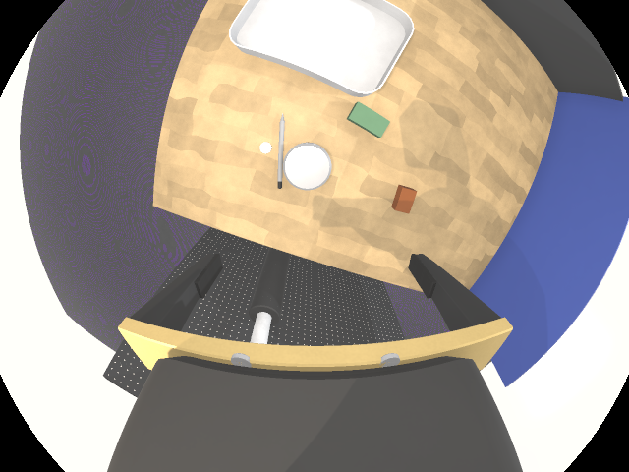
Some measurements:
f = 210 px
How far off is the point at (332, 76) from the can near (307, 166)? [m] About 0.177 m, straight-line.
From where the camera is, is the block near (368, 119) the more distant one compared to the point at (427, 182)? No.
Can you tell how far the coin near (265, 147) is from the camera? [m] 0.367 m from the camera.
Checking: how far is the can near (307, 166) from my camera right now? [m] 0.354 m from the camera.
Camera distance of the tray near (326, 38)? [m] I'd estimate 0.268 m.
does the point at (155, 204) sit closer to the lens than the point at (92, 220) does Yes.
